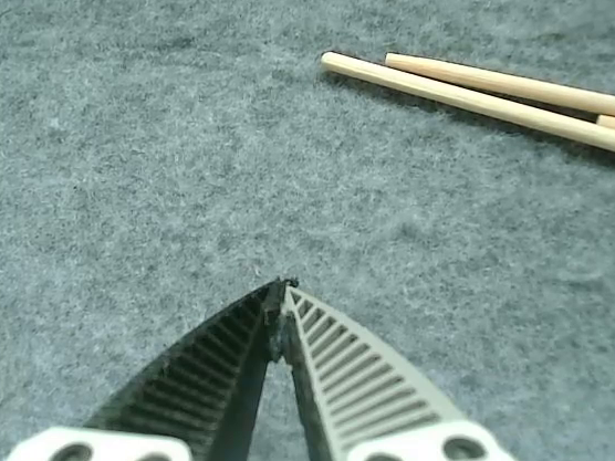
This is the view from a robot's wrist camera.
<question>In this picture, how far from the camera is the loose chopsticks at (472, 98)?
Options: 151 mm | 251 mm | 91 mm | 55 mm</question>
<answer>151 mm</answer>
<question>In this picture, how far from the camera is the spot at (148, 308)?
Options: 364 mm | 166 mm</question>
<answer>166 mm</answer>
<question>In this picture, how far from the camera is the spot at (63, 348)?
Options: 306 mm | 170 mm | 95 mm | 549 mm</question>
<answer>170 mm</answer>
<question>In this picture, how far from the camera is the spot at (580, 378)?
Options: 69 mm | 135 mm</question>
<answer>135 mm</answer>
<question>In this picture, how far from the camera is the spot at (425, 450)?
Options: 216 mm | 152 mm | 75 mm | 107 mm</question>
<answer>75 mm</answer>
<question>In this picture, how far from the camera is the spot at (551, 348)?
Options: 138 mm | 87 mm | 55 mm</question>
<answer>138 mm</answer>
